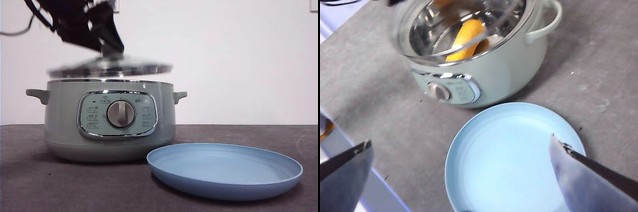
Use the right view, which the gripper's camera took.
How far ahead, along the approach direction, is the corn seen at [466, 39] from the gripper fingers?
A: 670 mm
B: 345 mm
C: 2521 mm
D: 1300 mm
B
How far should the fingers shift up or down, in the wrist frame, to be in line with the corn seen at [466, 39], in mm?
Up 5 mm.
